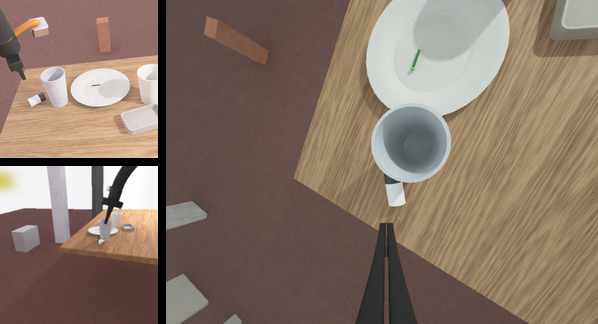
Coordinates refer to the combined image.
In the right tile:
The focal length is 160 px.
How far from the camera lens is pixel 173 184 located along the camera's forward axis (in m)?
1.697

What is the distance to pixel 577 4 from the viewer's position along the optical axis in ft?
0.566

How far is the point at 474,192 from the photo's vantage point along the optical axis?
0.218m

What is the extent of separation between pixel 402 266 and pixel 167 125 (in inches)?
106.24

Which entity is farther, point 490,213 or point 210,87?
point 210,87

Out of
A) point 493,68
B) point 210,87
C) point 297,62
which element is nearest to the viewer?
point 493,68

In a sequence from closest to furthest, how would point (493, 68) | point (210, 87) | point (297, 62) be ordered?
point (493, 68) → point (297, 62) → point (210, 87)

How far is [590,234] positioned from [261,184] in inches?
65.04

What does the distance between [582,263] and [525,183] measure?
111mm

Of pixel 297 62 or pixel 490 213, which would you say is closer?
pixel 490 213

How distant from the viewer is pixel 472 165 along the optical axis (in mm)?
217

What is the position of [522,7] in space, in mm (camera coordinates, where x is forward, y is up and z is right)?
(189, 187, 171)

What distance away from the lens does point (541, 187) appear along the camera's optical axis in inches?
7.68

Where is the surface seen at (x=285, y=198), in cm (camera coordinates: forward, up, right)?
(121.1, -28.1, -75.1)

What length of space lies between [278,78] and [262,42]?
315 mm

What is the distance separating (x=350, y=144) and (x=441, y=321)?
1.207 m

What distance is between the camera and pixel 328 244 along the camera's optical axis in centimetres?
111.2

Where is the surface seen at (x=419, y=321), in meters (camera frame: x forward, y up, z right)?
(0.944, -0.965, 0.226)

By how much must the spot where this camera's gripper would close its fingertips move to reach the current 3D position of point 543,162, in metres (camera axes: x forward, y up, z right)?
(0.049, 0.059, 0.195)

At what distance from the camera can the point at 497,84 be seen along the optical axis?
0.663 ft

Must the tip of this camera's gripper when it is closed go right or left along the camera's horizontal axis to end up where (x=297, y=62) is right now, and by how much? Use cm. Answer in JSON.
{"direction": "left", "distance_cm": 59.4}

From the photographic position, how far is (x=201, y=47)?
1.404 meters

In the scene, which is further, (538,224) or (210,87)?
(210,87)

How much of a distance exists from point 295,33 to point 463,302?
6.487 feet

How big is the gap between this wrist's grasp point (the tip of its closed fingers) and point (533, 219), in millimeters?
199

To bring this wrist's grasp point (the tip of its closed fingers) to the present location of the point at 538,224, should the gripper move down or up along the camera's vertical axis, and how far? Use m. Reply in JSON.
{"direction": "down", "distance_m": 0.020}

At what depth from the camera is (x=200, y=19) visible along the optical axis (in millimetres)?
1384
